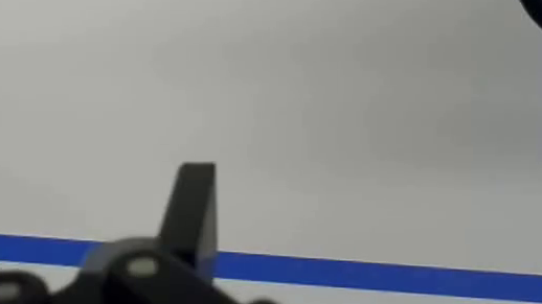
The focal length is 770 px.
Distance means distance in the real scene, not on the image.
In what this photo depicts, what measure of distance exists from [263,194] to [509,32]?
19.4 cm

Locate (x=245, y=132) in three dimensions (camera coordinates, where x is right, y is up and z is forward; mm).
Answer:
(-17, 13, 510)

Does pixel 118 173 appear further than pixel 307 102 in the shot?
Yes

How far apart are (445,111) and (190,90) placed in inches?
6.48

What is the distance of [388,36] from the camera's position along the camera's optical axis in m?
0.47

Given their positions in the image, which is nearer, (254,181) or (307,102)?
(307,102)

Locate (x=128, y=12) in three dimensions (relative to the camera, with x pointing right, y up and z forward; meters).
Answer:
(-0.089, 0.088, 0.476)

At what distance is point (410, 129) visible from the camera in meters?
0.50

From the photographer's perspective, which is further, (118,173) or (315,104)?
(118,173)

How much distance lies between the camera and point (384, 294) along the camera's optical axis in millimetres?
563

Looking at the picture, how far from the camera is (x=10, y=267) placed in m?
0.58

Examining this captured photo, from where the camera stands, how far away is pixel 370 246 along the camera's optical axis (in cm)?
54.4

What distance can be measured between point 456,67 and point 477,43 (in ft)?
0.07

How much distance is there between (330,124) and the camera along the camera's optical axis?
502mm

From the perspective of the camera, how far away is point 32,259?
0.58 metres

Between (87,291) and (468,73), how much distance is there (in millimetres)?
395

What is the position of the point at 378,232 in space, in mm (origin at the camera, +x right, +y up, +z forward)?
(75, -56, 538)

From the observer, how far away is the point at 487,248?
0.54 m

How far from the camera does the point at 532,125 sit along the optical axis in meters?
0.49

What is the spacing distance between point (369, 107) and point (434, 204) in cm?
8.6

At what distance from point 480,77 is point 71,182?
286 millimetres
